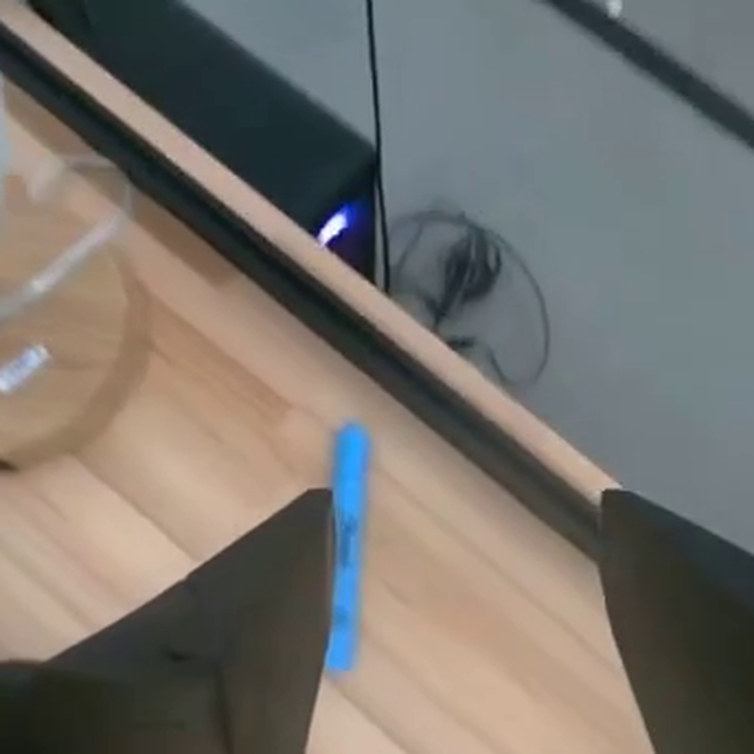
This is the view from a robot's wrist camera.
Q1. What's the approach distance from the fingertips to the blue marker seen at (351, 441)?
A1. Approximately 242mm

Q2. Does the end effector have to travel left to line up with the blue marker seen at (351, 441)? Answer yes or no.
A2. Yes

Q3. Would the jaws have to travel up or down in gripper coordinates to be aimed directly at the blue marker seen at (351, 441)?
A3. Down

